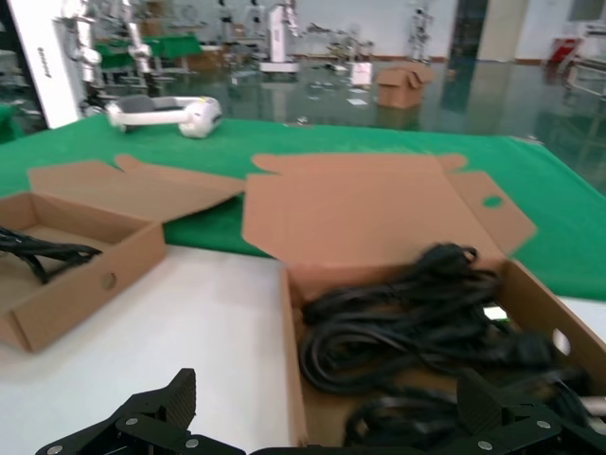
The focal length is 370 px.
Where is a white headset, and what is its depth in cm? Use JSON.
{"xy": [199, 116], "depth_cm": 79.6}
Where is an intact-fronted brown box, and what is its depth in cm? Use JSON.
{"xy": [346, 220], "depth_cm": 42.7}
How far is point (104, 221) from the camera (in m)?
0.480
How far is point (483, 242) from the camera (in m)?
0.396
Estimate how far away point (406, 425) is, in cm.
24.0
